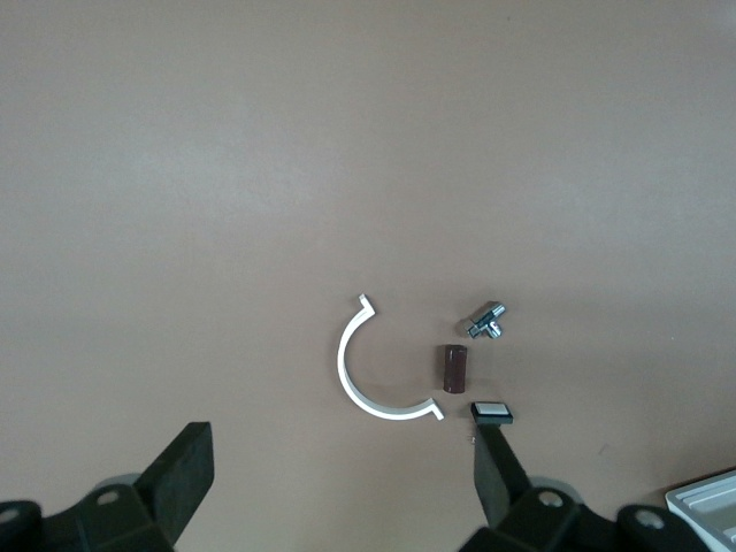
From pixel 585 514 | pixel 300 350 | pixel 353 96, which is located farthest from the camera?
pixel 300 350

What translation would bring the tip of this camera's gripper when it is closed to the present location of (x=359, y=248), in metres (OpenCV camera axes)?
(-0.006, -0.105, 0.432)

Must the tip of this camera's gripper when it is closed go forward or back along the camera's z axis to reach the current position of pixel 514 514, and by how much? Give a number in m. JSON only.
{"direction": "back", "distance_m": 0.061}

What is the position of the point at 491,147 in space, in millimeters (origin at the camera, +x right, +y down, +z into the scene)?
(157, -175, 584)

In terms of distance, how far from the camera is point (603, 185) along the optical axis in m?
0.592

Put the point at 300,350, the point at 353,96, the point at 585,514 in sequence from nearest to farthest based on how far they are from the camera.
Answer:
the point at 585,514 → the point at 353,96 → the point at 300,350

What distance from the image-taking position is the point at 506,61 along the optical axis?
1.873 feet

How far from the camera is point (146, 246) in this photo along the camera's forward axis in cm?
59.2

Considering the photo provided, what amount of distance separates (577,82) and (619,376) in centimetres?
40.5

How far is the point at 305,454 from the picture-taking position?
0.629m

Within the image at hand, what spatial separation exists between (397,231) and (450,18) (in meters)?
0.278

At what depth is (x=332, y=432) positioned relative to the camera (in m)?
0.626

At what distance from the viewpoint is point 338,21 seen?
562 millimetres

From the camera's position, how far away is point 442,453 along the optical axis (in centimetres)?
63.2

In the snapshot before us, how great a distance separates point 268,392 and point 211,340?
10.6cm

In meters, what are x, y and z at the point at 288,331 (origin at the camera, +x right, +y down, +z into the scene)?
(-0.114, 0.069, 0.608)

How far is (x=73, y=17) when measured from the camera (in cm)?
55.6

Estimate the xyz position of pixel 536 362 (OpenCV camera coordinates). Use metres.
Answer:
(0.230, 0.114, 0.619)

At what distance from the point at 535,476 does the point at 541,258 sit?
12.43 inches

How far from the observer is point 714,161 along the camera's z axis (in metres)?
0.591

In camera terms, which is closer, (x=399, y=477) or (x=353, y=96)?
(x=353, y=96)

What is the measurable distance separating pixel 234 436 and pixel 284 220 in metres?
0.311

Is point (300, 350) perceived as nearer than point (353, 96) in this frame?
No

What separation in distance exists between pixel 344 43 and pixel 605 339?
53.0cm

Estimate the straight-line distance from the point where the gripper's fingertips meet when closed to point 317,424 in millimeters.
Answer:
485

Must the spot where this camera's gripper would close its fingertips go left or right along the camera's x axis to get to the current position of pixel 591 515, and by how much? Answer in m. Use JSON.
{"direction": "right", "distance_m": 0.064}

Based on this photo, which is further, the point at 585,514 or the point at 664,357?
the point at 664,357
